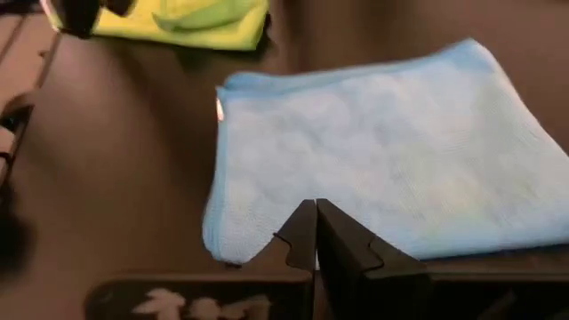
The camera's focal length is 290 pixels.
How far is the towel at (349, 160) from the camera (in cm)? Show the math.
Physical size ≈ 20.9 cm
Edges: (214, 176), (550, 137)
Size in the image = √((550 - 214)² + (176 - 137)²) = 338 px
Distance from the camera = focal length · physical size / size in the image = 290 · 20.9 / 338 = 17.9 cm
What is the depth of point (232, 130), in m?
0.219
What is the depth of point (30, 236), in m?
0.202
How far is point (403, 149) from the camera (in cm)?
18.5
